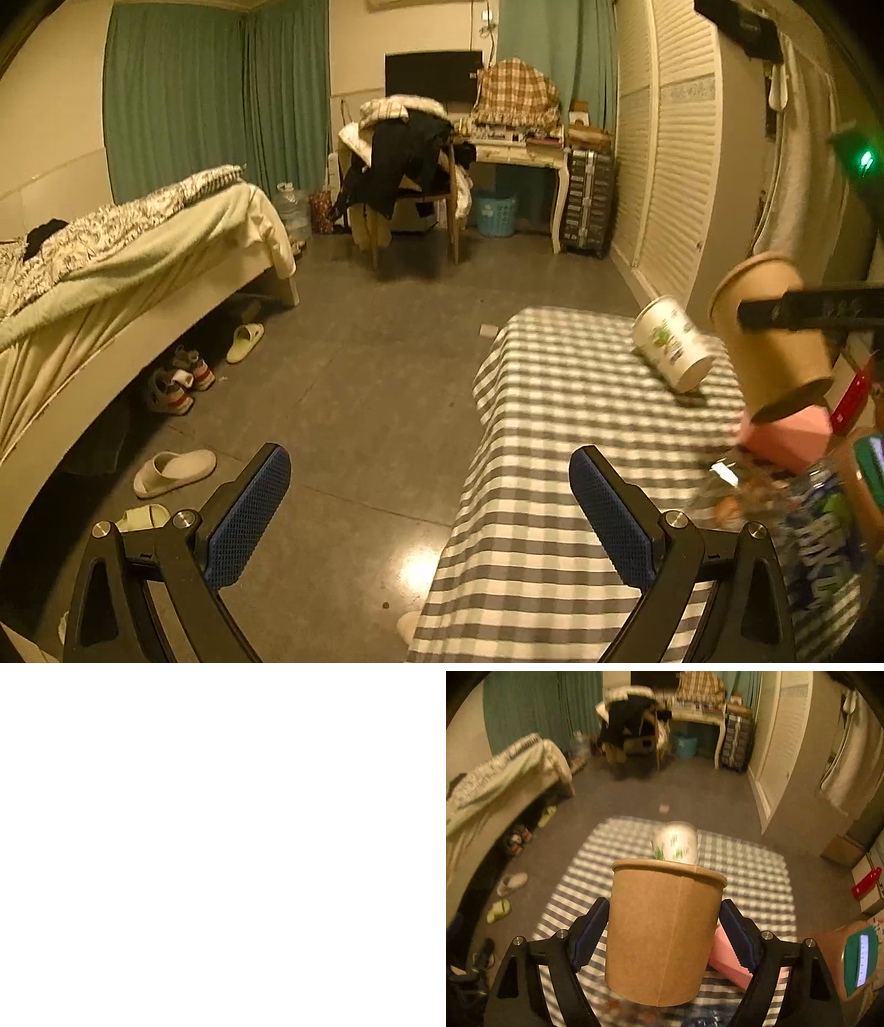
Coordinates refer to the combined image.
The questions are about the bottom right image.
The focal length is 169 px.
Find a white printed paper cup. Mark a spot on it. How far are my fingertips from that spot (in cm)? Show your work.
Where the fingertips would meet: at (666, 901), depth ≈ 12.9 cm
White printed paper cup: at (676, 845), depth ≈ 21.5 cm
Ahead = object depth − fingertip depth = 21.5 − 12.9 = 8.6 cm
Right of the fingertips ≈ 1.3 cm
Down from the fingertips ≈ -4.8 cm
Straight-line distance = √(ahead² + right² + down²) = √(8.6² + 1.3² + (-4.8)²) = 9.9 cm
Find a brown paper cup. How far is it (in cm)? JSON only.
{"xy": [665, 934], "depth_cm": 7.8}
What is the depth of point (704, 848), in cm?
29.0
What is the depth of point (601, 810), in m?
1.182
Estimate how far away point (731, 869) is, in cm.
26.4
